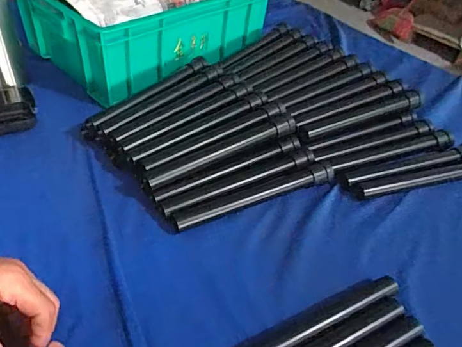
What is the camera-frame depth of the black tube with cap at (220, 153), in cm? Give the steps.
Edges: (148, 180), (294, 120)
True span across the line of sight ≈ 23.1 cm
Span in pixels = √((294 − 148)² + (180 − 120)²) = 158 px
Focal length ≈ 410 px
Depth = focal length × true span ÷ span in pixels = 410 × 23.1 ÷ 158 = 59.9 cm
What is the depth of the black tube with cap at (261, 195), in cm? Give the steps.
Edges: (174, 221), (333, 169)
True span across the line of sight ≈ 23.3 cm
Span in pixels = √((333 − 174)² + (221 − 169)²) = 167 px
Depth = focal length × true span ÷ span in pixels = 410 × 23.3 ÷ 167 = 57.2 cm
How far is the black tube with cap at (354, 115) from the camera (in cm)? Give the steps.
Edges: (304, 131), (419, 97)
True span across the line of sight ≈ 20.5 cm
Span in pixels = √((419 − 304)² + (131 − 97)²) = 120 px
Depth = focal length × true span ÷ span in pixels = 410 × 20.5 ÷ 120 = 70.0 cm
